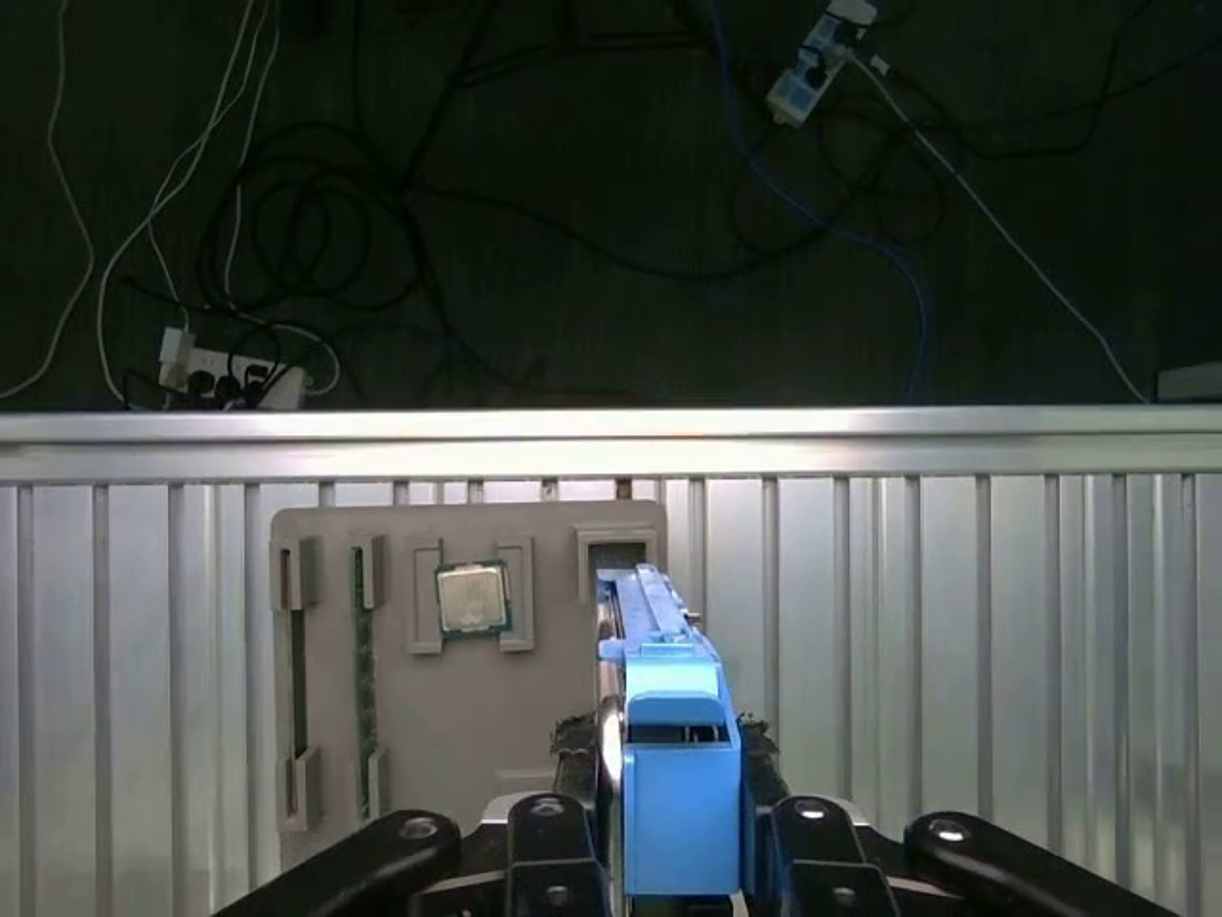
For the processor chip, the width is 35mm.
